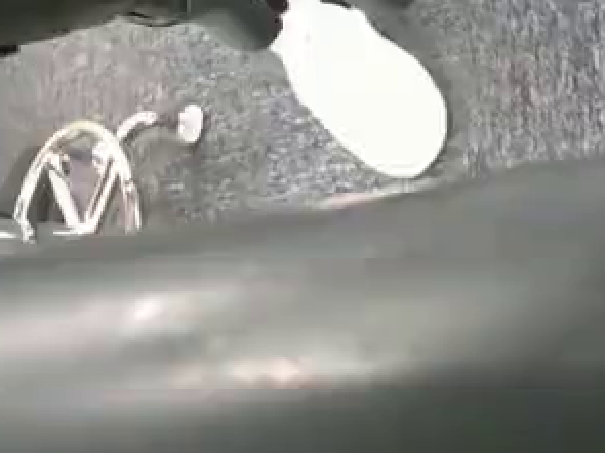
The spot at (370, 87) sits 81.0 centimetres from the camera.
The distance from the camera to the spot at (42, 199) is 118.1 centimetres.
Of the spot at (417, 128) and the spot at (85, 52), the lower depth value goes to the spot at (417, 128).
